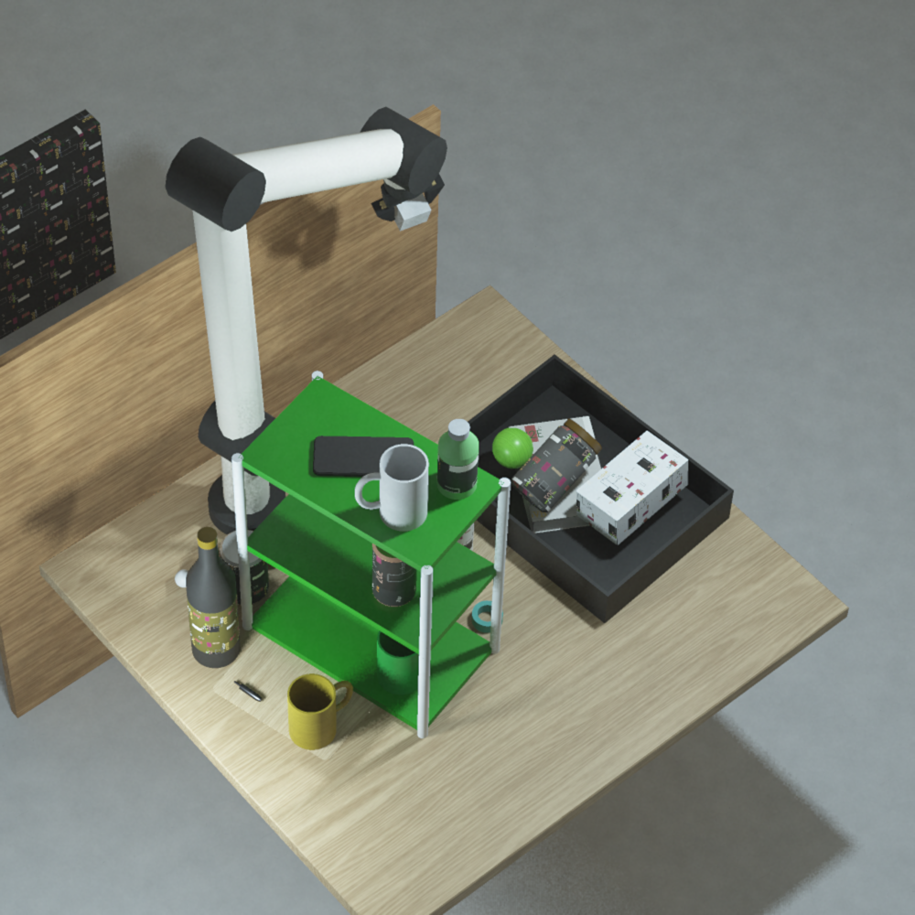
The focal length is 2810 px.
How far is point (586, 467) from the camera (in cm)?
452.3
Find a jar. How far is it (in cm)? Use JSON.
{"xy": [556, 466], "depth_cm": 449.5}
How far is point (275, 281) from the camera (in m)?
4.738
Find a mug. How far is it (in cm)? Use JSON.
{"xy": [314, 710], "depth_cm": 435.0}
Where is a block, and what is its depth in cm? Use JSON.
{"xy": [412, 212], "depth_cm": 450.2}
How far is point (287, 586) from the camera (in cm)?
448.2
